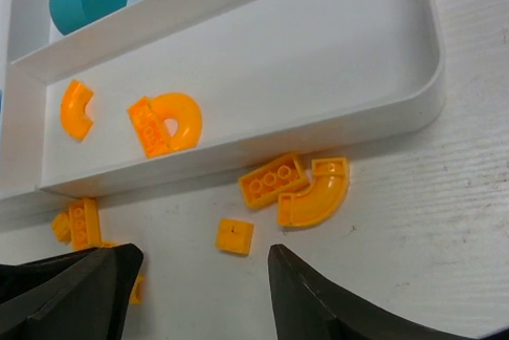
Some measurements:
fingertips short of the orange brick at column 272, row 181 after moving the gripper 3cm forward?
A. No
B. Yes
B
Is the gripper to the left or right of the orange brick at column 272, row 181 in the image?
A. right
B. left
B
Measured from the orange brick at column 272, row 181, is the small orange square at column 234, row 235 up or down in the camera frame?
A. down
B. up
A
